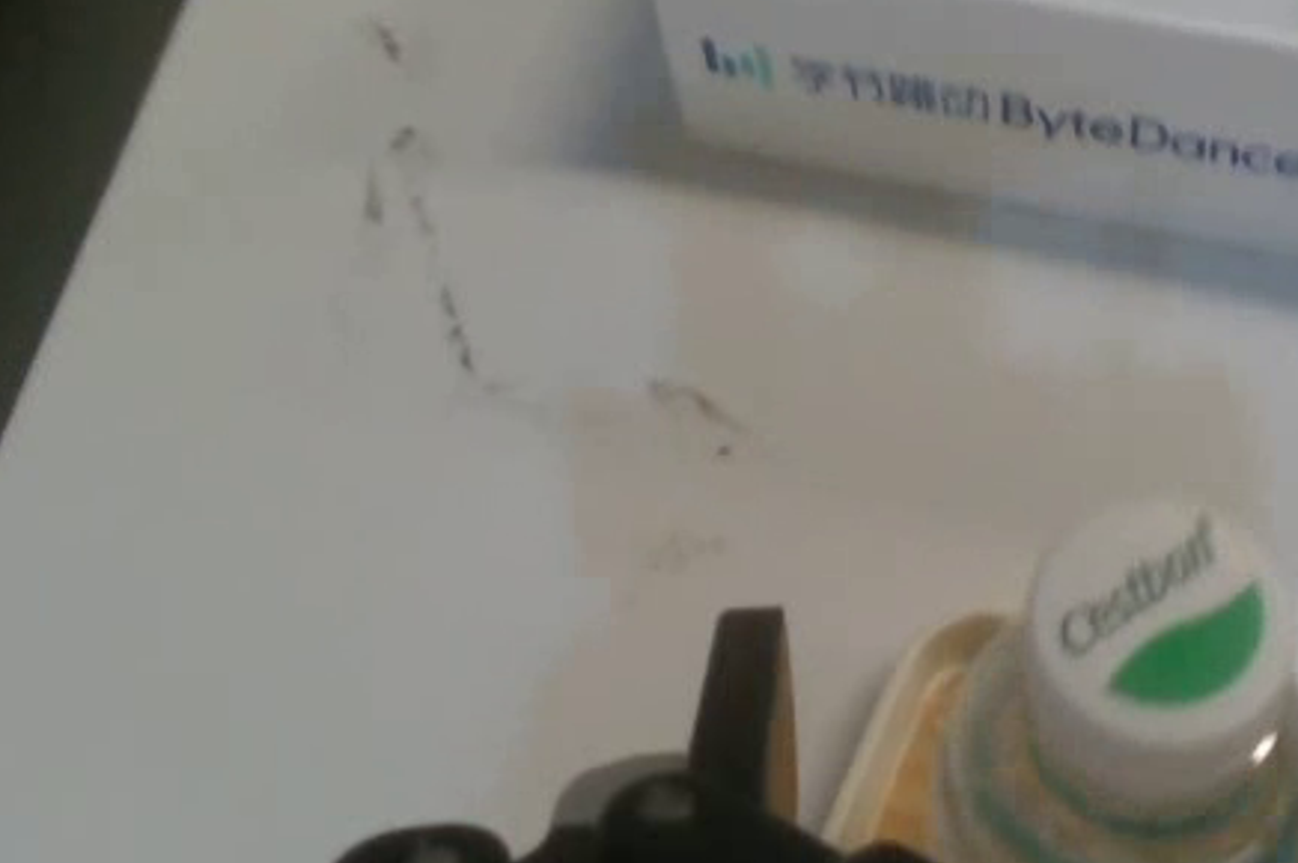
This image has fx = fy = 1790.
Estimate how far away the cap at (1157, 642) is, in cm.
21.5
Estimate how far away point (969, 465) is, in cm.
44.0
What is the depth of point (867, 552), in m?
0.43
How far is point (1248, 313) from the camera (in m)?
0.46
